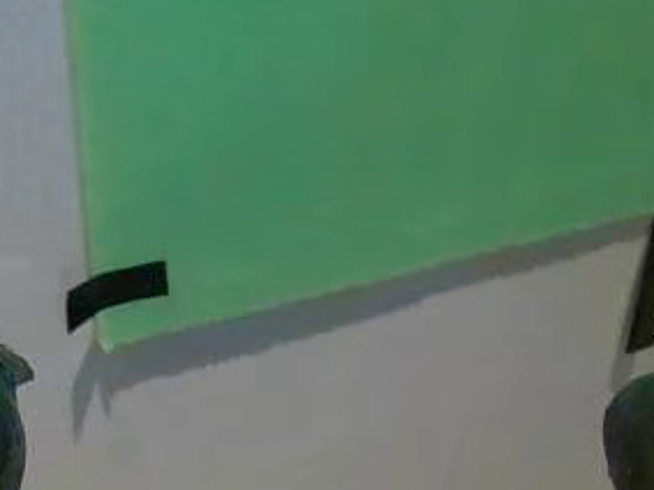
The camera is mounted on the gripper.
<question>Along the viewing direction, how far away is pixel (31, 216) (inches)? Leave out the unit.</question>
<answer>13.8</answer>
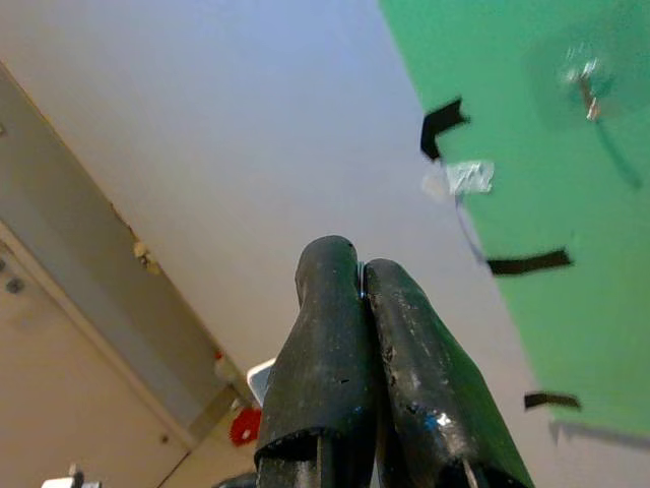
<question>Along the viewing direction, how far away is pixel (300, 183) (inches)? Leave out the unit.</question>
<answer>16.8</answer>
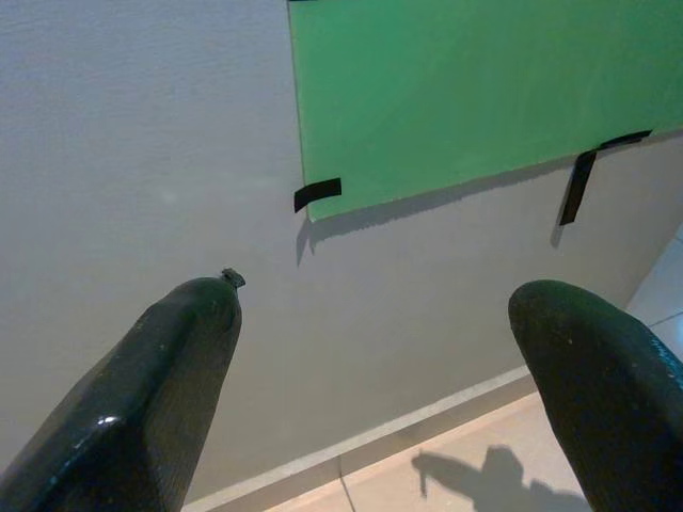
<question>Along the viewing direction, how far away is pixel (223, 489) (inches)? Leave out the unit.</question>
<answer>26.0</answer>
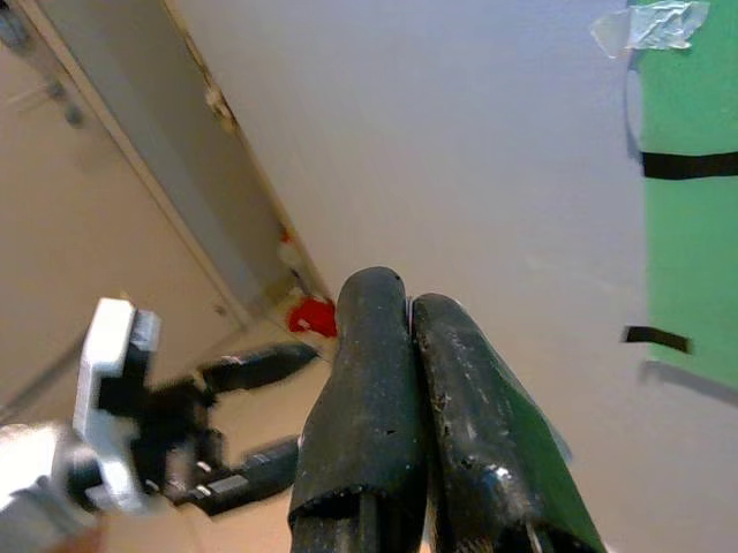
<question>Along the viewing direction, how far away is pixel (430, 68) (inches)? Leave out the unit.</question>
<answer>15.3</answer>
